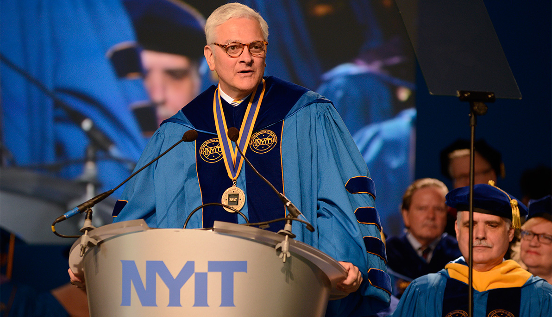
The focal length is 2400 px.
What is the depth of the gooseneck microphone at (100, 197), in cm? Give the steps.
Edge pixels: (53, 225), (196, 131)
Physical span across the line of sight: about 41.2 cm
Apparent span = sqrt((196 - 53)^2 + (225 - 131)^2) = 171 px
Distance from the camera = focal length * physical span / apparent span = 2400 * 41.2 / 171 = 578.2 cm
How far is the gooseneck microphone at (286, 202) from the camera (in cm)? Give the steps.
Edge pixels: (232, 127), (312, 231)
Physical span across the line of sight: about 31.3 cm
Apparent span = sqrt((312 - 232)^2 + (231 - 127)^2) = 131 px
Distance from the camera = focal length * physical span / apparent span = 2400 * 31.3 / 131 = 573.4 cm
